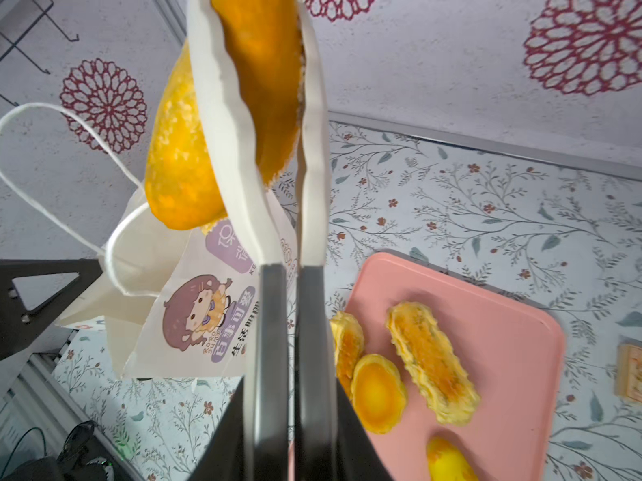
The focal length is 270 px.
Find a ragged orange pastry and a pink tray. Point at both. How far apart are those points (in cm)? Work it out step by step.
Ragged orange pastry: at (424, 348), depth ≈ 35.6 cm
Pink tray: at (505, 337), depth ≈ 37.1 cm
Offset in the image plane ≈ 11.8 cm
Depth offset = 37.1 − 35.6 = 1.5 cm
Total distance = √(offset in the image plane² + depth offset²) = √(11.8² + 1.5²) = 11.9 cm
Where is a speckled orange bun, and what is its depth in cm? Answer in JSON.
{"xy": [259, 24], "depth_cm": 8.5}
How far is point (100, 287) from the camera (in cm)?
27.2
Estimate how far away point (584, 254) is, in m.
0.385
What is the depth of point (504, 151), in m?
0.477
